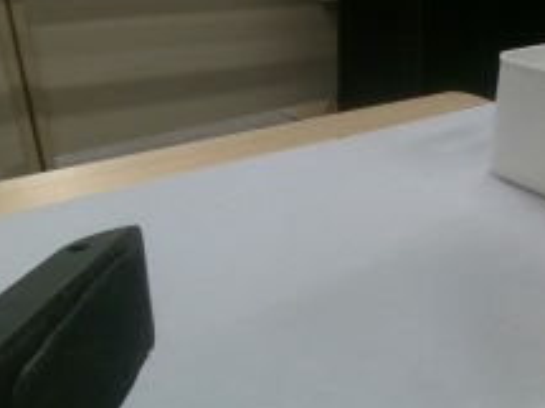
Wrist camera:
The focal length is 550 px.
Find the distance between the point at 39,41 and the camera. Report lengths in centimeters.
approx. 137.2 centimeters
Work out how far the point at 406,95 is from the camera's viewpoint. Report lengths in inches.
approx. 59.5 inches
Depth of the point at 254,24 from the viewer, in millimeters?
approx. 1669 millimeters
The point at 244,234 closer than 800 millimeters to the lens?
yes
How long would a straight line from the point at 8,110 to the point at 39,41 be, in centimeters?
approx. 17.6 centimeters
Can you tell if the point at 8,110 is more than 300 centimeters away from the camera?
no
